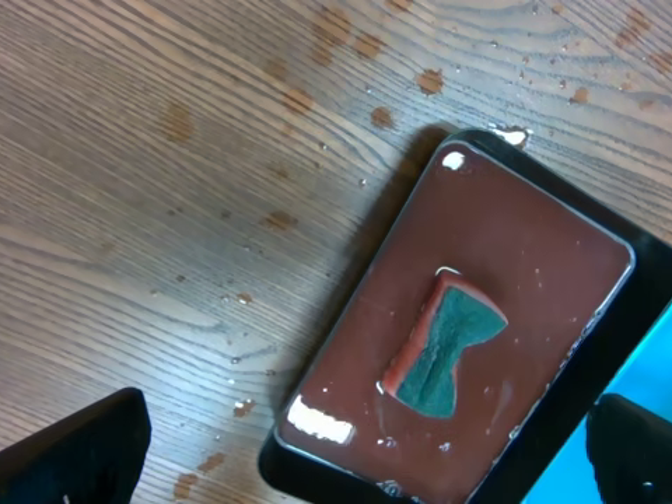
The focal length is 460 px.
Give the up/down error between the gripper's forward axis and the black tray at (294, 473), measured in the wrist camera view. down by 217 millimetres
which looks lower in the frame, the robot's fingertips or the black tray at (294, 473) the black tray at (294, 473)
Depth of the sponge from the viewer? 320 millimetres
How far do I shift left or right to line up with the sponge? right by 65 millimetres
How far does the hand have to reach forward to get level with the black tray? 154 millimetres
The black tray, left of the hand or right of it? left
